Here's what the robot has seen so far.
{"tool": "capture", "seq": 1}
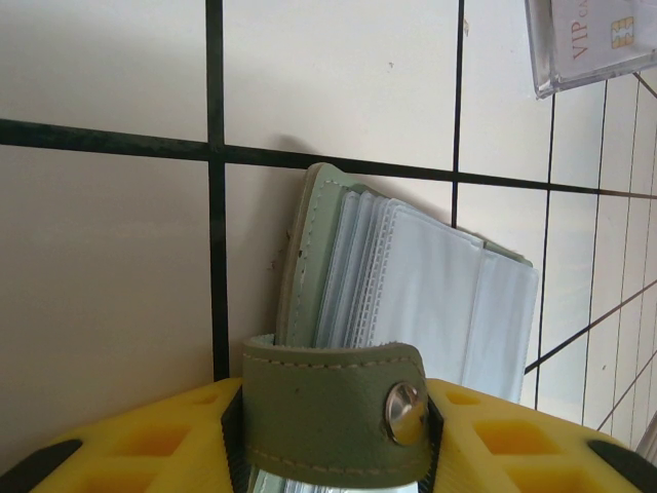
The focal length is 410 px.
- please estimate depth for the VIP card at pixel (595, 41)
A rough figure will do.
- Roughly 19 cm.
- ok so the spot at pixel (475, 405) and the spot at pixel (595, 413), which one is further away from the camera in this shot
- The spot at pixel (595, 413).
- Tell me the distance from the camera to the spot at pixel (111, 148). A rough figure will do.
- Roughly 7 cm.
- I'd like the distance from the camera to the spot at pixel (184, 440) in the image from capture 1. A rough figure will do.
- Roughly 6 cm.
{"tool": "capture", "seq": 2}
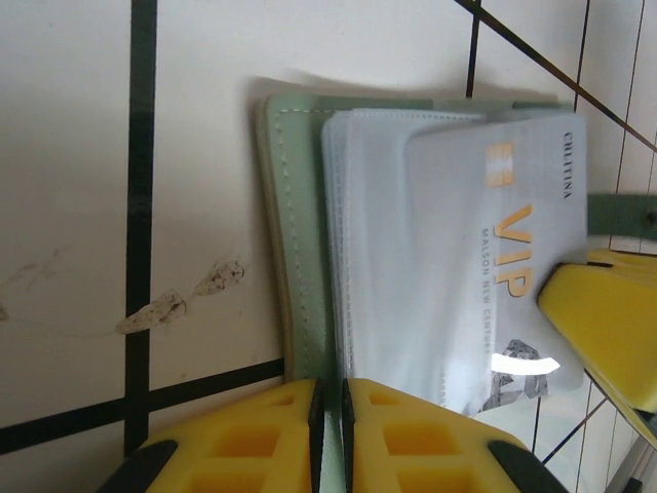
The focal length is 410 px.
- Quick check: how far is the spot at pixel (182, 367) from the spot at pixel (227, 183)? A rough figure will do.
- Roughly 4 cm.
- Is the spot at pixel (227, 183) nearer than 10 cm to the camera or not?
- Yep.
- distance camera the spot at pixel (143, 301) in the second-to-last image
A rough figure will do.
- Roughly 8 cm.
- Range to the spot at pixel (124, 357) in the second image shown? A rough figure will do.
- Roughly 7 cm.
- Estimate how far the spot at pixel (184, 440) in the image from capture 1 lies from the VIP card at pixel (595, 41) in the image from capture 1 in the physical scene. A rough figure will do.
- Roughly 23 cm.
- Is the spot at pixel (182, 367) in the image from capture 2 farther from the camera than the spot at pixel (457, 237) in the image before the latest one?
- Nope.
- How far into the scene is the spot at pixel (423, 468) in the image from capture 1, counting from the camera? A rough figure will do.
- Roughly 7 cm.
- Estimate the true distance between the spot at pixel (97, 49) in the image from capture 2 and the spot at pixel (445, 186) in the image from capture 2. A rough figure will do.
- Roughly 8 cm.
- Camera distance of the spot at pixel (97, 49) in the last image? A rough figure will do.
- Roughly 6 cm.
